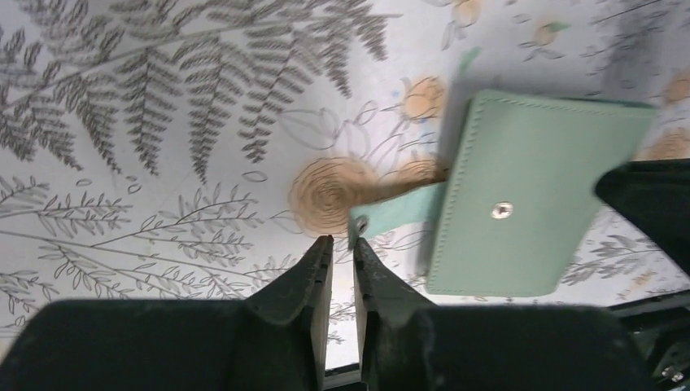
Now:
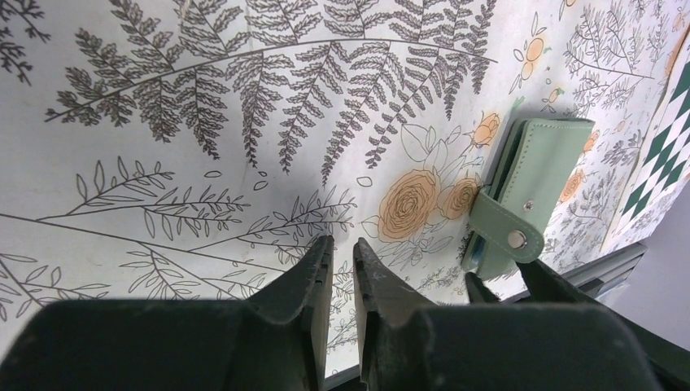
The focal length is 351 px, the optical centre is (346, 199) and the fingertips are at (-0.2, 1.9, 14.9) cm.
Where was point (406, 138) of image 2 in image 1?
[291, 126]
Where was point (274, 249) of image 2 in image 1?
[177, 245]
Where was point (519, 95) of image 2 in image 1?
[467, 47]
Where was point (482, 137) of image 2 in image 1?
[421, 109]
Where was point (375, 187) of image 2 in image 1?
[272, 181]
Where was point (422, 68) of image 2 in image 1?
[275, 49]
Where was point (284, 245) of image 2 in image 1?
[186, 241]
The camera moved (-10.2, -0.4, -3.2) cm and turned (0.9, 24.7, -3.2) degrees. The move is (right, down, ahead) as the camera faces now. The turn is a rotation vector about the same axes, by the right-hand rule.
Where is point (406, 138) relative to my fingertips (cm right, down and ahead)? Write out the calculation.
Same point in image 1: (291, 126)
Lens distortion: small
Corrected for the turn = (291, 126) rotated by (-0.9, -24.7, 3.2) degrees = (119, 111)
Parallax in x = 119 - 406 = -287 px
Pixels from centre = 119 - 346 = -227 px
Depth = (focal length * move right - pixels from centre * move ahead) / parallax = (351 * (-10.2) - (-227) * (-3.2)) / (-287) = (-3580.2 - 726.4) / (-287) = -4306.6 / (-287) = 15.0 cm
Right of the camera = (x - centre x) * depth / focal length = (406 - 346) * 15.0 / 351 = 2.6 cm
Down from the camera = (y - centre y) * depth / focal length = (138 - 199) * 15.0 / 351 = -2.6 cm
Offset = (right, down, depth) - fingertips = (2.6, -2.6, 15.0) - (-0.2, 1.9, 14.9) = (2.8, -4.5, 0.1) cm
Between the fingers? no
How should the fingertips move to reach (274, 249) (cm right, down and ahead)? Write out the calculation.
Same point in image 1: (177, 245)
Lens distortion: small
Corrected for the turn = (177, 245) rotated by (-0.9, -24.7, 3.2) degrees = (-83, 252)
Parallax in x = -83 - 274 = -357 px
Pixels from centre = -83 - 346 = -429 px
Depth = (focal length * move right - pixels from centre * move ahead) / parallax = (351 * (-10.2) - (-429) * (-3.2)) / (-357) = (-3580.2 - 1372.8) / (-357) = -4953 / (-357) = 13.9 cm
Right of the camera = (x - centre x) * depth / focal length = (274 - 346) * 13.9 / 351 = -2.9 cm
Down from the camera = (y - centre y) * depth / focal length = (249 - 199) * 13.9 / 351 = 2.0 cm
Offset = (right, down, depth) - fingertips = (-2.9, 2.0, 13.9) - (-0.2, 1.9, 14.9) = (-2.7, 0.1, -1.0) cm
Between the fingers? maybe
